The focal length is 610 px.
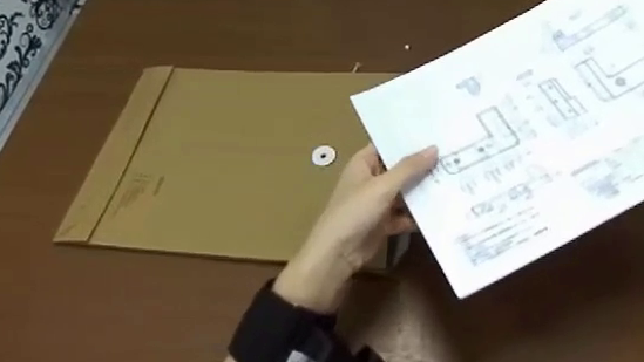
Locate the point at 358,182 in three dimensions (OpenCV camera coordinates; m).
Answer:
(0.030, 0.001, 0.495)

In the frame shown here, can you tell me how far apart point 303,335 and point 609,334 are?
10.61 inches

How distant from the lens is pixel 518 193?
47.1cm

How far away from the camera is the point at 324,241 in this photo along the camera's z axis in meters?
0.469

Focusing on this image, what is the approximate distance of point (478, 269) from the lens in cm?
44.7

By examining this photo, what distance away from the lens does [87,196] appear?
2.236ft

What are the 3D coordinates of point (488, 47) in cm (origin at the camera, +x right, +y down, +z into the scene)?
(15.6, -12.4, 54.7)

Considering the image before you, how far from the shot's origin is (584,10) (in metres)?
0.527

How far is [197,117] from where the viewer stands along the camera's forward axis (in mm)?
716

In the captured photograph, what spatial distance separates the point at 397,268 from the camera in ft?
1.949

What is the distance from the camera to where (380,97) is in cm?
54.7

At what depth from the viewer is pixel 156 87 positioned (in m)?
0.753

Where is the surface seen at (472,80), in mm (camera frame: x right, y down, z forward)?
(136, -90, 537)
